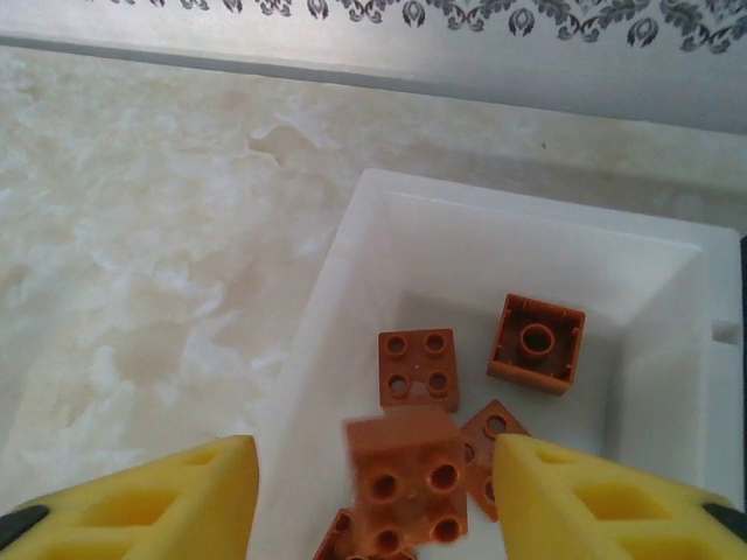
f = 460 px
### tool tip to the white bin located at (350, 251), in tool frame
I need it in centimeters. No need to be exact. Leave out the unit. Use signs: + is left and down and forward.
[+1, -2, +7]

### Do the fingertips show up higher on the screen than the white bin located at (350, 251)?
no

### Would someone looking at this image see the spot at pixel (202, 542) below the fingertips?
yes

